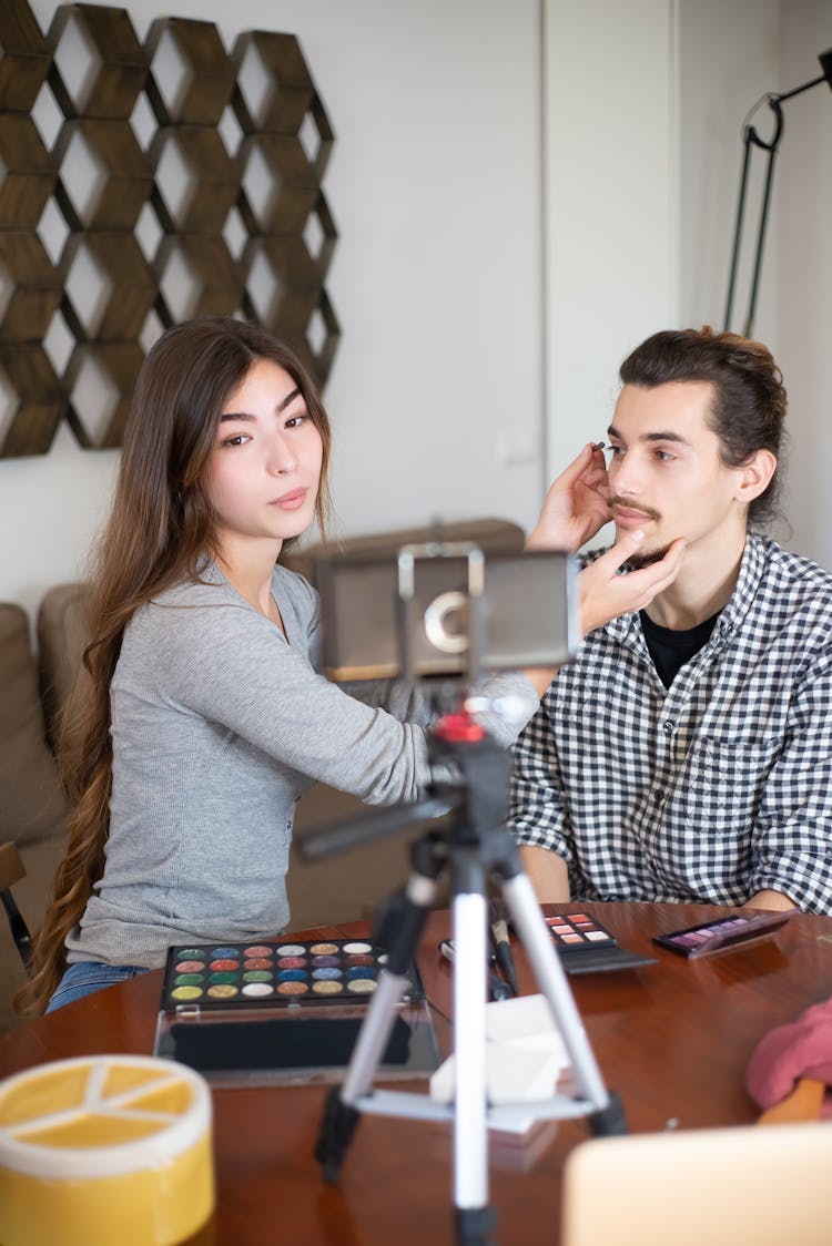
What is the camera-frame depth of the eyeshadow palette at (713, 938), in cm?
129.9
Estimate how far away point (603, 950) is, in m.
1.264
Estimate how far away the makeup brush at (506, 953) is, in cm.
124.0
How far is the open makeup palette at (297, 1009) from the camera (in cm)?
114.6
